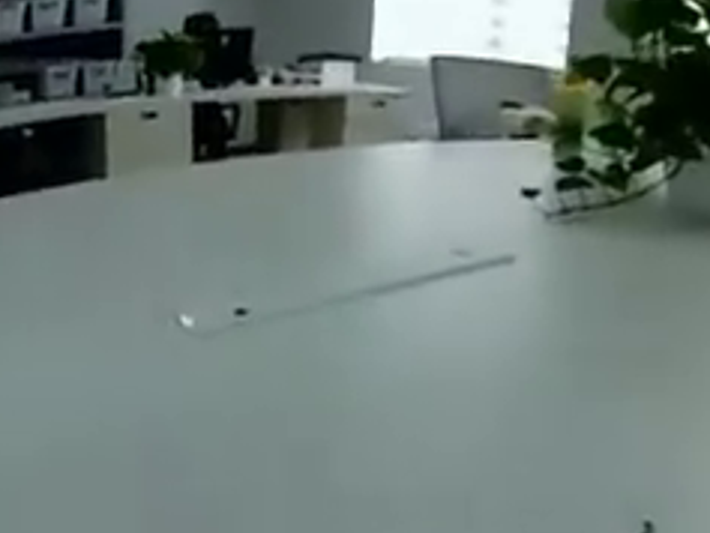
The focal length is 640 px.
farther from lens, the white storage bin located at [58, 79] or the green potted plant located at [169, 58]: The white storage bin
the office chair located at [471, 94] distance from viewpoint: 1.611 m
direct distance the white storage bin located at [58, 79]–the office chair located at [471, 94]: 4.086 m
